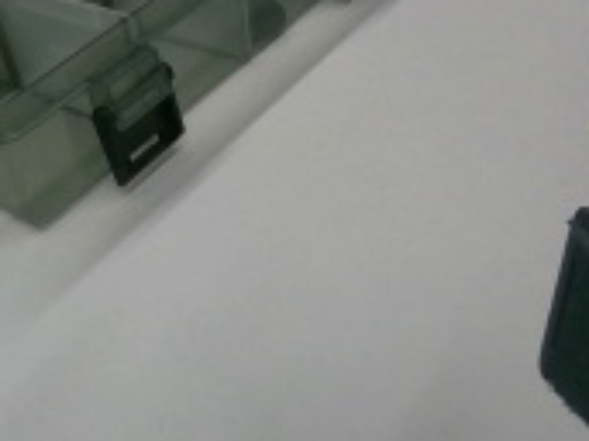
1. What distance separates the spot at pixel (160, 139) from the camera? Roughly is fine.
~22 cm
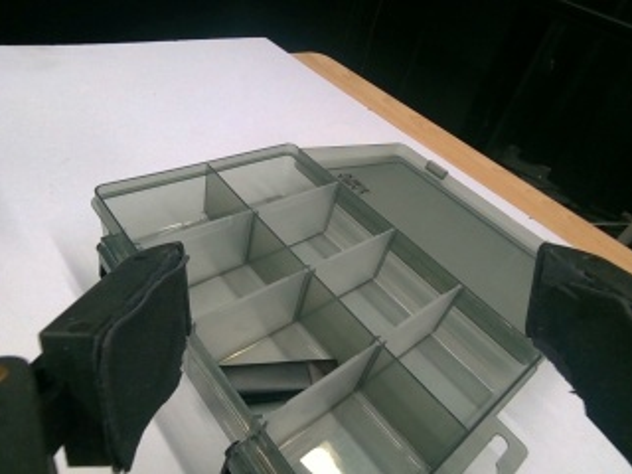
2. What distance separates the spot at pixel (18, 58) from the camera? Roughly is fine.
~39 cm
